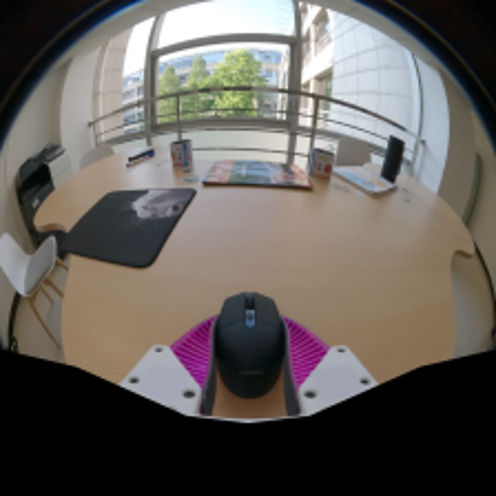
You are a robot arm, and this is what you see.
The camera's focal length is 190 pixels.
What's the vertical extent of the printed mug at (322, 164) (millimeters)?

82mm.

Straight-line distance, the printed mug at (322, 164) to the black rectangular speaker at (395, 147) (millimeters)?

443mm.

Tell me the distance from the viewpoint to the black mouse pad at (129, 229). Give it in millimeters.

314mm.

